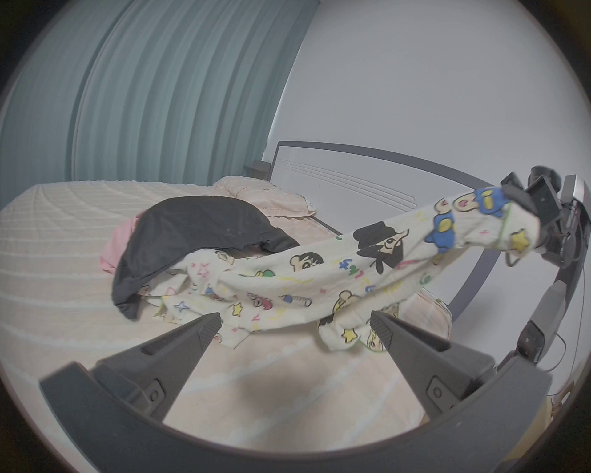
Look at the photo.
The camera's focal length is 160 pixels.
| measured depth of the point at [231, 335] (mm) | 214 |
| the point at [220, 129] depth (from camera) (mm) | 1157 |
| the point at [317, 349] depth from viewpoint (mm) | 234 |
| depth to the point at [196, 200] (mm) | 410 |
